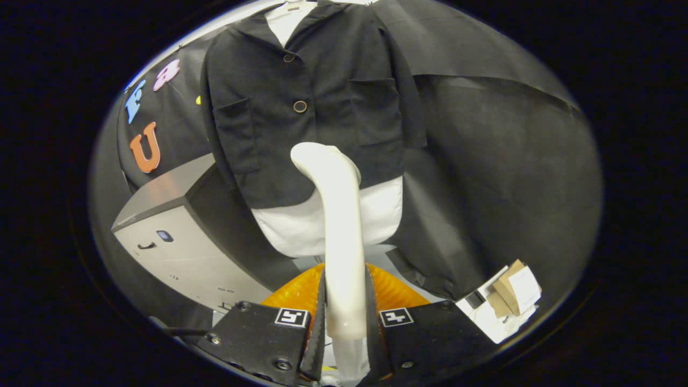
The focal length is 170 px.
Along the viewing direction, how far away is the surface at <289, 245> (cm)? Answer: 38.5cm.
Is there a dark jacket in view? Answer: Yes.
